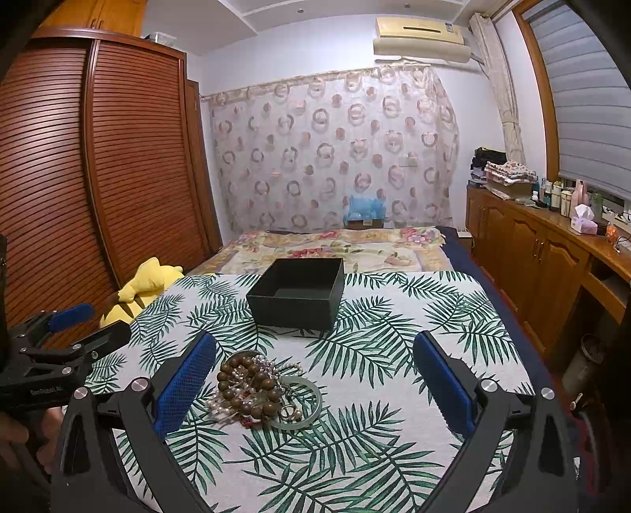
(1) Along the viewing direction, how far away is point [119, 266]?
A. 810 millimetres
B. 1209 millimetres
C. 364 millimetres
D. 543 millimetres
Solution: A.
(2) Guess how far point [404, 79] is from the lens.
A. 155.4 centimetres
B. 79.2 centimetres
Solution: A.
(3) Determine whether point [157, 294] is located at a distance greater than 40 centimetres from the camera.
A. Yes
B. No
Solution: A.
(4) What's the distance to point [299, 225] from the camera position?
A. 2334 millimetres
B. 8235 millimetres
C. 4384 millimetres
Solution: A.
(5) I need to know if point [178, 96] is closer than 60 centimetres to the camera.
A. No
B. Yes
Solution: A.
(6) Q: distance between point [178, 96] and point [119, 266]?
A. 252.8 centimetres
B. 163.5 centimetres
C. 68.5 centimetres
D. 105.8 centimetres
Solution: D.
